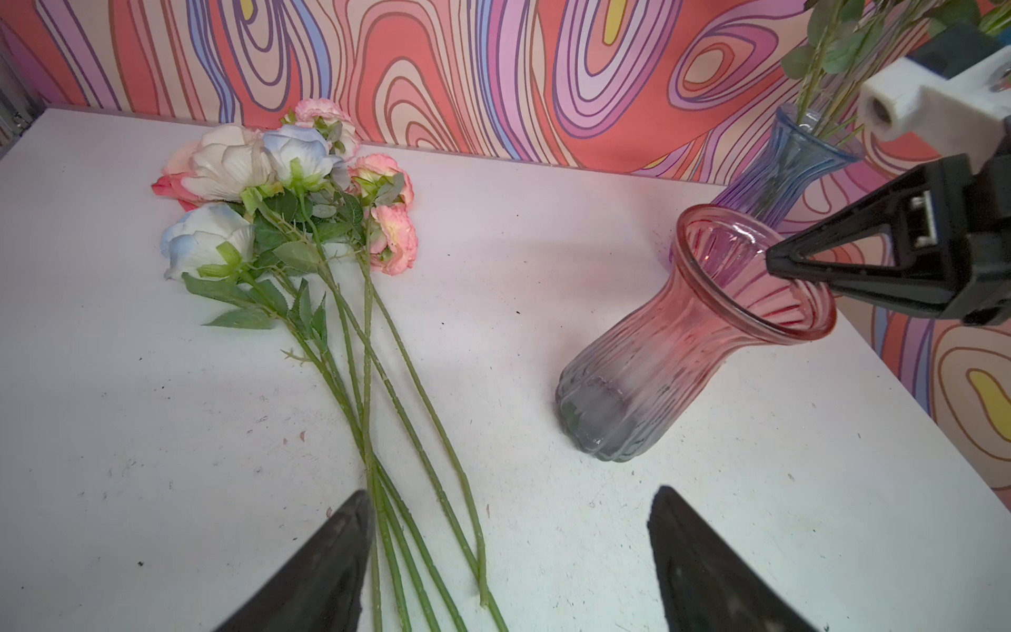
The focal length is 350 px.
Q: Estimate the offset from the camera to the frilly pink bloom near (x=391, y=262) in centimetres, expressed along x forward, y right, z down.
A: (39.4, -13.1, -5.0)
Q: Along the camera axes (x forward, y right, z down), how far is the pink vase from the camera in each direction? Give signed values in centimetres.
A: (27.3, 9.6, 5.1)
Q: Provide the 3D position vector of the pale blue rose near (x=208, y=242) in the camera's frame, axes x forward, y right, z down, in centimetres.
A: (31.5, -26.8, -5.6)
